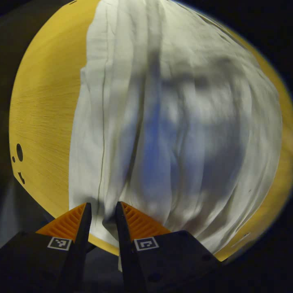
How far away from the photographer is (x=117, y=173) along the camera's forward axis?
4.80 inches

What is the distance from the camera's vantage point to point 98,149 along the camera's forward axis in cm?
13.2

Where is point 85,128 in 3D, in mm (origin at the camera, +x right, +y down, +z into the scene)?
(-67, -23, 134)

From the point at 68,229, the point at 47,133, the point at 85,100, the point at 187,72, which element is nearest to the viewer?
the point at 68,229

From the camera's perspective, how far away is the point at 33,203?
339mm

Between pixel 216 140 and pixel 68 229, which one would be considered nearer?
pixel 68 229

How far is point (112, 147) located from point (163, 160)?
0.171 feet

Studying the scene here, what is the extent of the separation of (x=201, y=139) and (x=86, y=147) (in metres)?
0.12

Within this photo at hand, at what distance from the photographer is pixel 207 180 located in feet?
0.36

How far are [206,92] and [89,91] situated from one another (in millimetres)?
126

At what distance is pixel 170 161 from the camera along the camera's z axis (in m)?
0.12

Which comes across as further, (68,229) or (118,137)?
(118,137)

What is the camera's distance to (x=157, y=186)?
11.7 centimetres

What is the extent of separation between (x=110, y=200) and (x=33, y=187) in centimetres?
28.7

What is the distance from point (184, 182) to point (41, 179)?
0.913 ft

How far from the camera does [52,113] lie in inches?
6.56

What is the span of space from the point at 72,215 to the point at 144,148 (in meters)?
0.09

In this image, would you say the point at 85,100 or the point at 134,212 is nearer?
the point at 134,212

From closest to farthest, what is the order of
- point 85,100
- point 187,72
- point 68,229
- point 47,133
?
point 68,229 < point 187,72 < point 85,100 < point 47,133

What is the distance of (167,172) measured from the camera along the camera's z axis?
117 millimetres

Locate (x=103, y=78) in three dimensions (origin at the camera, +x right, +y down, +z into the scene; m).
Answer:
(-0.043, -0.089, 0.126)

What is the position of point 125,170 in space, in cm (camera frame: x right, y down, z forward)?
(-2.0, 2.6, 12.3)

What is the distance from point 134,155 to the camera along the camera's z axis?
0.12 metres
